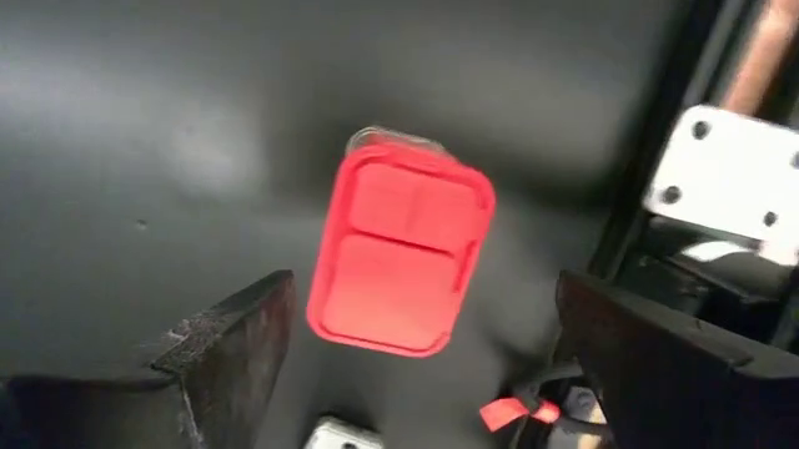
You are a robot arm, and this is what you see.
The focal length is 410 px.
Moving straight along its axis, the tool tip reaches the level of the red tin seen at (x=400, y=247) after 0.014 m.
